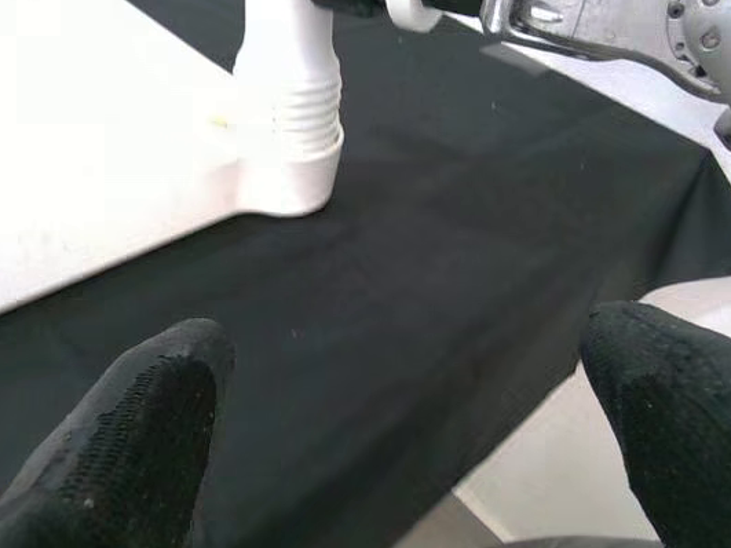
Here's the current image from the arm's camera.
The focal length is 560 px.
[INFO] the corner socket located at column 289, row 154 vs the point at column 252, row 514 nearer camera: point at column 252, row 514
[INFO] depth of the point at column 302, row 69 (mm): 292
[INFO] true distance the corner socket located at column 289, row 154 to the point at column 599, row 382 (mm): 258
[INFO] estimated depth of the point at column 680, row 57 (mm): 180
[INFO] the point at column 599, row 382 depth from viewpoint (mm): 94
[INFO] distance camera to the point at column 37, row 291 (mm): 275
